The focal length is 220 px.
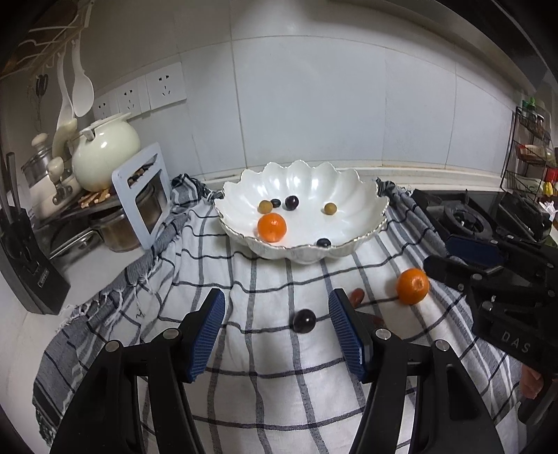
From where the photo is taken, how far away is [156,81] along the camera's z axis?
30.9 centimetres

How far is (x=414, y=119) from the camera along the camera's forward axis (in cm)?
40.3

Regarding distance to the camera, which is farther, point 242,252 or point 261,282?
point 242,252

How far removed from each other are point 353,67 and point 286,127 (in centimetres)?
21.2

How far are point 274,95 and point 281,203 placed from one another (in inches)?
9.07

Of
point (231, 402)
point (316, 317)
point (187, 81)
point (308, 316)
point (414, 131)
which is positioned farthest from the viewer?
point (414, 131)

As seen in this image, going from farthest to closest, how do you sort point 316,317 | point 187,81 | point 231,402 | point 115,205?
1. point 187,81
2. point 115,205
3. point 316,317
4. point 231,402

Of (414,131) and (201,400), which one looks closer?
(201,400)

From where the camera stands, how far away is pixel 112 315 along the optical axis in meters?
0.241

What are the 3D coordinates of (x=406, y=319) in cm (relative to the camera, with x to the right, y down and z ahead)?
(16.4, 10.4, 21.9)

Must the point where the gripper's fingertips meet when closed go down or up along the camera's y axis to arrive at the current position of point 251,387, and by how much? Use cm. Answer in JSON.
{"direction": "down", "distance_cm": 11.8}

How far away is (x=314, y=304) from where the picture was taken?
0.256m

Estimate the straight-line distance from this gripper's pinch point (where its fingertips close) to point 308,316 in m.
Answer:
0.110

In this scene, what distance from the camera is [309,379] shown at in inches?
7.18

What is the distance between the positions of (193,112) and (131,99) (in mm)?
161

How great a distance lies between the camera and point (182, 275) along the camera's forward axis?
30.1 centimetres

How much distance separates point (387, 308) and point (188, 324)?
0.244 metres

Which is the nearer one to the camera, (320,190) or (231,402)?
(231,402)

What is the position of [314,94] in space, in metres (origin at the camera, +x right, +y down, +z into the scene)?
(0.080, -0.300, 0.374)

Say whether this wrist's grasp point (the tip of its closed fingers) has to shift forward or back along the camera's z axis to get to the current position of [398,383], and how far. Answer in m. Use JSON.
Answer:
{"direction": "back", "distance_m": 0.082}

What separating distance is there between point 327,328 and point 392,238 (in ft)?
0.668

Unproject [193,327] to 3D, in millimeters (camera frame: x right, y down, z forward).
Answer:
(-35, 38, 80)

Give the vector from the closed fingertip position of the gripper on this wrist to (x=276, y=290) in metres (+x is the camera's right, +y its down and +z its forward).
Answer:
(0.000, 0.035, 0.147)

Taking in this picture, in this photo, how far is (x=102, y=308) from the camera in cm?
23.9

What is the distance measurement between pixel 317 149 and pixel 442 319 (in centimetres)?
41.8

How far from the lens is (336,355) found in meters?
0.200

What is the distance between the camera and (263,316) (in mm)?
248
